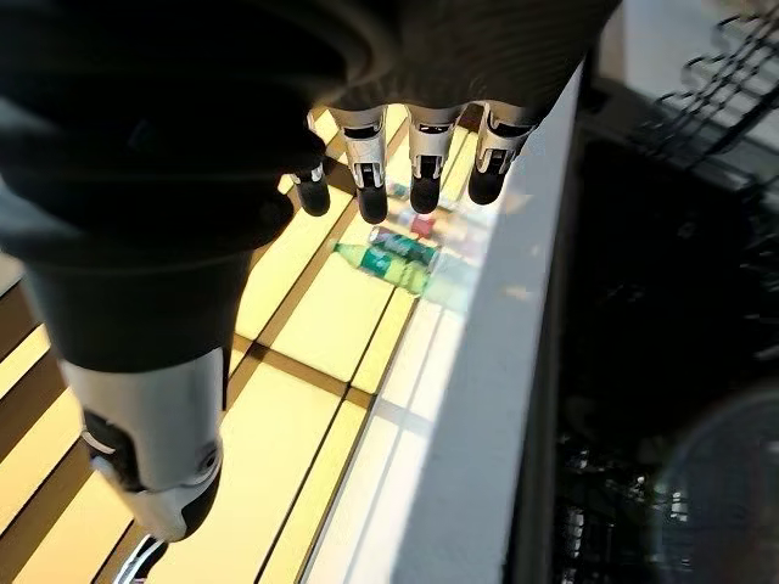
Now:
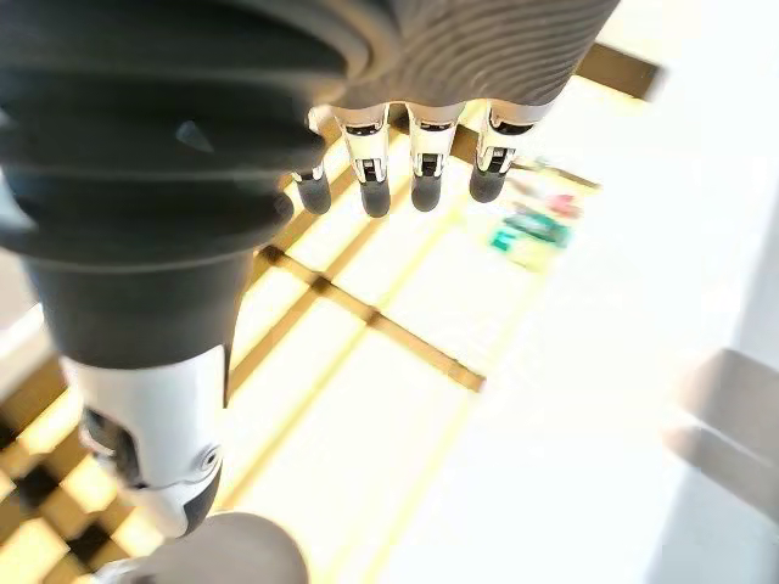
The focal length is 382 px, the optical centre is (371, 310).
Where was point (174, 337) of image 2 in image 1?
on the gripper
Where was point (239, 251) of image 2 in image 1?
on the gripper
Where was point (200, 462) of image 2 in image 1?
on the gripper
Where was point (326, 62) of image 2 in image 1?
on the gripper
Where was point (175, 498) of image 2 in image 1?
on the gripper
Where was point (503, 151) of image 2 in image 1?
on the gripper
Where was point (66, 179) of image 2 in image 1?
on the gripper
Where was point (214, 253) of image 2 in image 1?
on the gripper
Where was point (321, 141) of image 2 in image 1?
on the gripper
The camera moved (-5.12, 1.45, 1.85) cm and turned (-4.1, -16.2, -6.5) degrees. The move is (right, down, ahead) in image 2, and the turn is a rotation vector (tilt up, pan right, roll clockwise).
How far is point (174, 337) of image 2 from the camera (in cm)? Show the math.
Match in image 1: it moves with the camera, so can't triangulate
Depth by eye ~ 6.2 cm
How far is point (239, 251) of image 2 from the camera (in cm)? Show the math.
Match in image 1: it moves with the camera, so can't triangulate
Depth by eye ~ 5.8 cm
